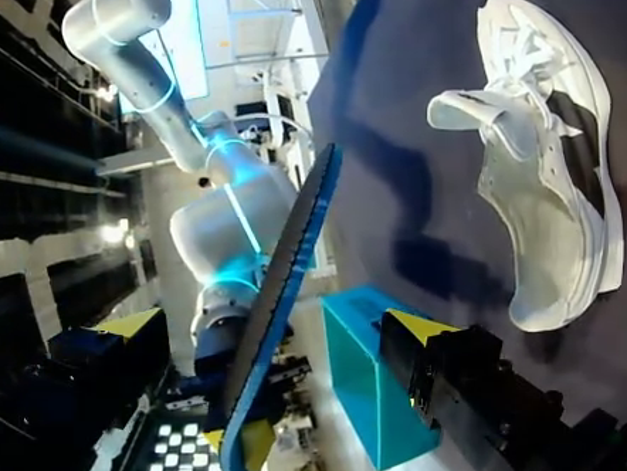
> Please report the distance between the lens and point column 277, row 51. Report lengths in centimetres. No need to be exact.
344 cm
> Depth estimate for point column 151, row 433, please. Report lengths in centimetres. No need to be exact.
548 cm
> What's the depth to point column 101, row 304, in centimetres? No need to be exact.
495 cm
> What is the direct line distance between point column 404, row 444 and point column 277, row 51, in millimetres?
4160 mm
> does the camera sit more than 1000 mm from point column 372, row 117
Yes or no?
no
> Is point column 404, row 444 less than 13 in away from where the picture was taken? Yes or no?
no
